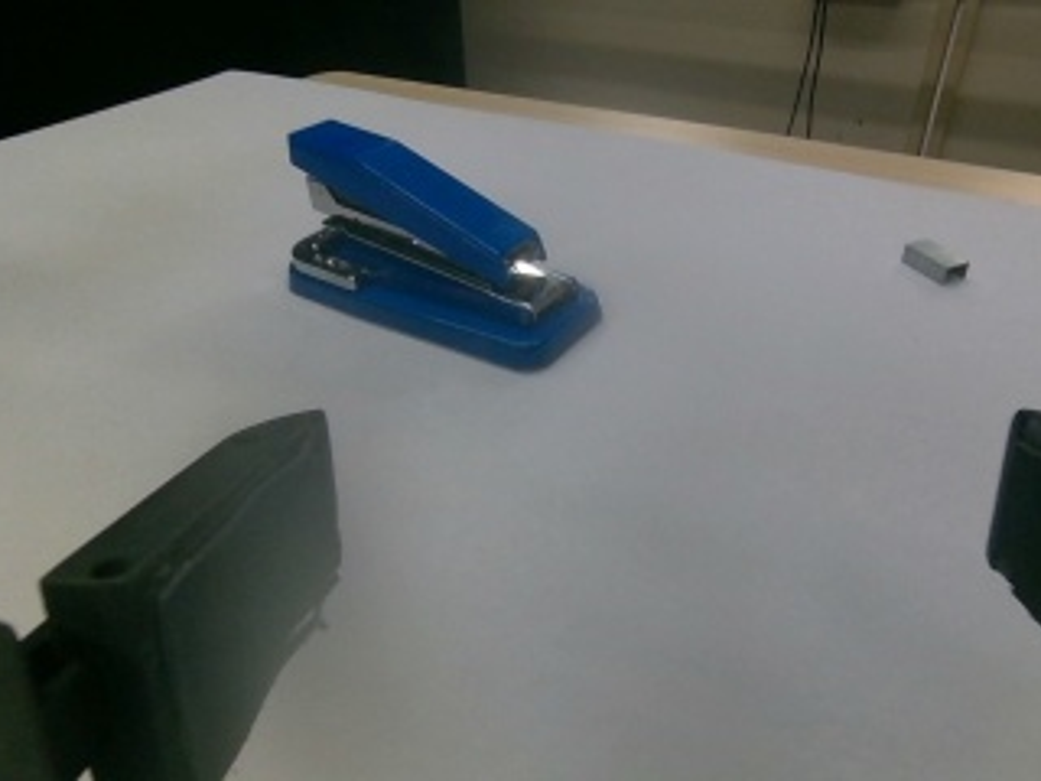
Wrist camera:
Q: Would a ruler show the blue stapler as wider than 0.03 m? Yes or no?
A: Yes
